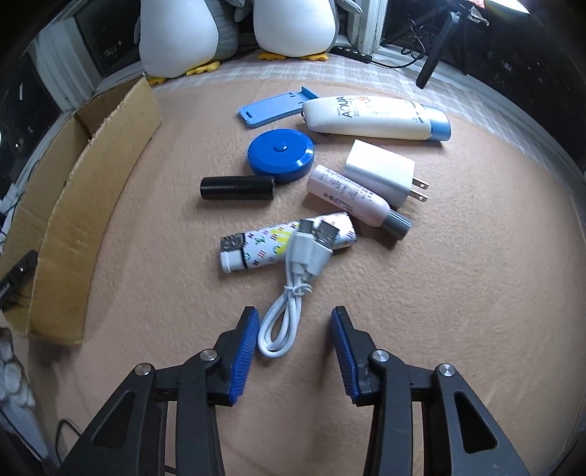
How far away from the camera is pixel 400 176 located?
130 millimetres

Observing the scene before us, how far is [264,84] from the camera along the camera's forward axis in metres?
0.210

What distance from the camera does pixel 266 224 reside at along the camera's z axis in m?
0.145

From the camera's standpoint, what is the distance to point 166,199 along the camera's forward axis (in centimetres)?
15.6

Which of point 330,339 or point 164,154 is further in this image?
point 164,154

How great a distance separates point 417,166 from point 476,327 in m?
0.138

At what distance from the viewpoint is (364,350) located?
80 millimetres

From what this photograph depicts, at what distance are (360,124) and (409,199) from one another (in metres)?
0.071

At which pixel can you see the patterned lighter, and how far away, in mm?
[256,245], 129 mm

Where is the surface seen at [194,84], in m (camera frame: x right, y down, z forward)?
(-0.139, -0.238, 0.227)

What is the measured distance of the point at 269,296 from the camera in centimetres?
13.0

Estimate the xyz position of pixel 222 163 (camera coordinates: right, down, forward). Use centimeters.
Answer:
(-5.7, -7.3, 16.5)

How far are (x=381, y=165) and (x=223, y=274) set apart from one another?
0.124 metres

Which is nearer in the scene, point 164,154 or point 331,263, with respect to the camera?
point 331,263

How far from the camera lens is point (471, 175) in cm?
16.2

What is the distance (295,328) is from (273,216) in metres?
0.074

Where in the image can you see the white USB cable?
(289,293)

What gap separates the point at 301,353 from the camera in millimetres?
119

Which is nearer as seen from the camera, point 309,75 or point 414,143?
point 414,143
